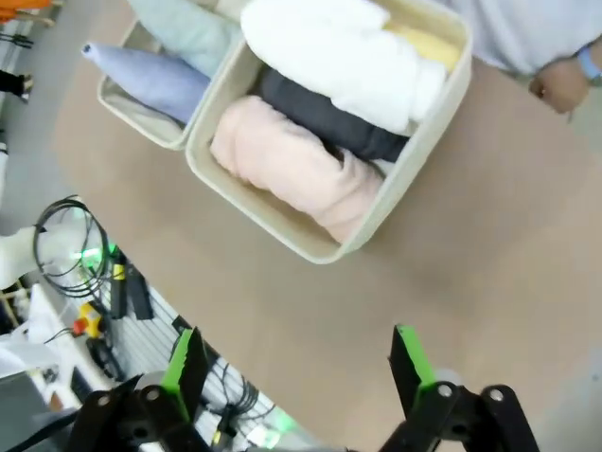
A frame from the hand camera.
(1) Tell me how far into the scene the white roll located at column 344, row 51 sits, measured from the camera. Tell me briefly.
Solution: 11.3 in, roughly.
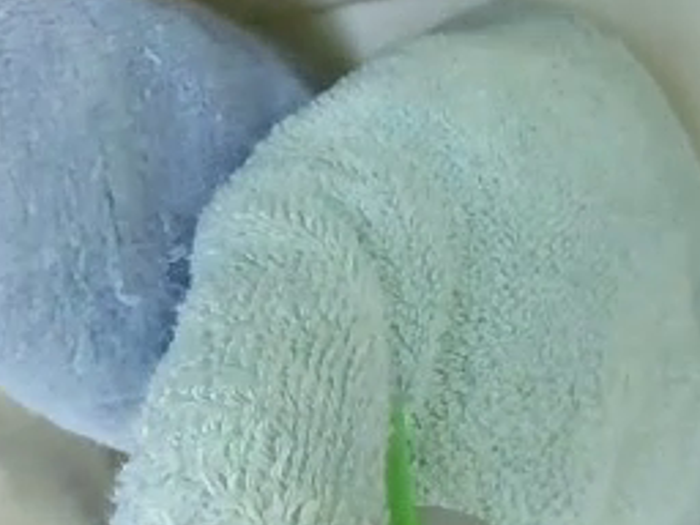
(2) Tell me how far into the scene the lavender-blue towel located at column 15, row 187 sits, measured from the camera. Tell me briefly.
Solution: 5.2 in, roughly.
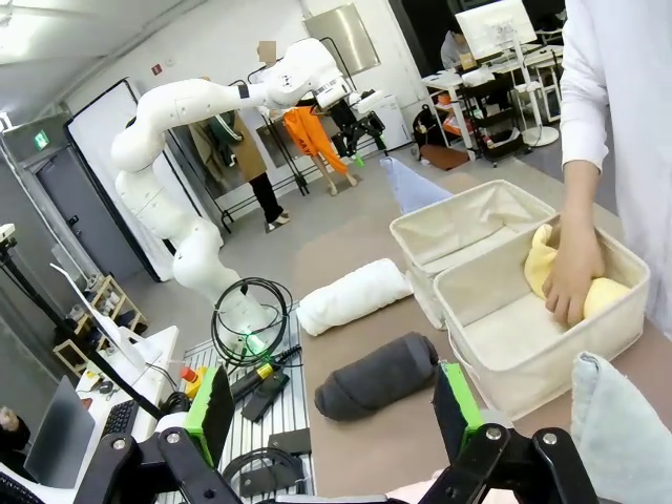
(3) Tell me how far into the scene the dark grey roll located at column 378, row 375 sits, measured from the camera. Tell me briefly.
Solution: 22.6 in, roughly.
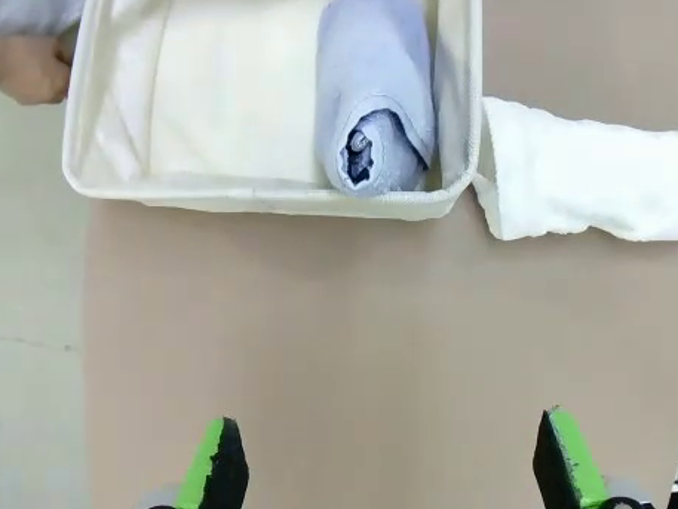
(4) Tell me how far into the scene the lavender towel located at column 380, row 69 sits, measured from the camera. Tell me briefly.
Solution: 13.3 in, roughly.
